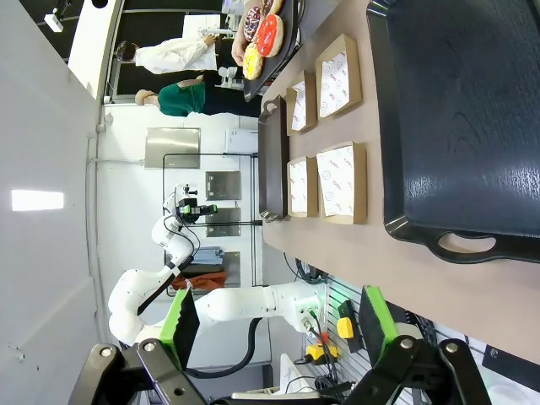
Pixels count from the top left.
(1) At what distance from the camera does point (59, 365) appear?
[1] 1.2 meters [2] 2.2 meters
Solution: 2
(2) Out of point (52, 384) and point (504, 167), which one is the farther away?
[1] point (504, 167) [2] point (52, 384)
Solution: 2
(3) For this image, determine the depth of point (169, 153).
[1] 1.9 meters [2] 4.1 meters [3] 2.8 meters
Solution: 2
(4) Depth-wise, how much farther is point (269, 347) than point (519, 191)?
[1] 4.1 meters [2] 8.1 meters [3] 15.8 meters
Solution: 1
